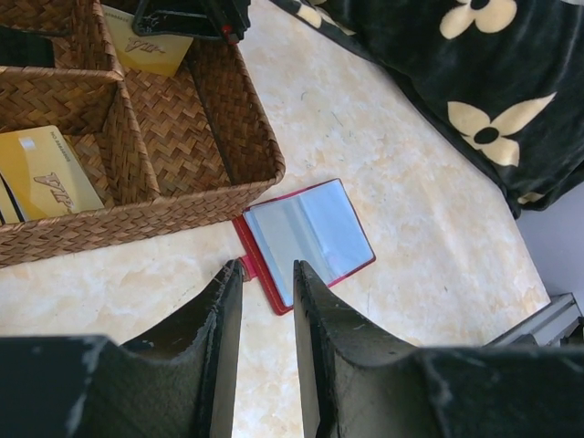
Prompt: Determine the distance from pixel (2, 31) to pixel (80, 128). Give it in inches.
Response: 4 inches

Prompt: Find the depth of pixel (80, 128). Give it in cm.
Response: 29 centimeters

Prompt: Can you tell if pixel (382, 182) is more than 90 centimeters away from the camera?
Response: No

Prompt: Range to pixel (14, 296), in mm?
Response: 240 millimeters

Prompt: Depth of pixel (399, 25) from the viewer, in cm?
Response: 55 centimeters

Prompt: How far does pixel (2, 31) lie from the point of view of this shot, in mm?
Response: 284 millimeters

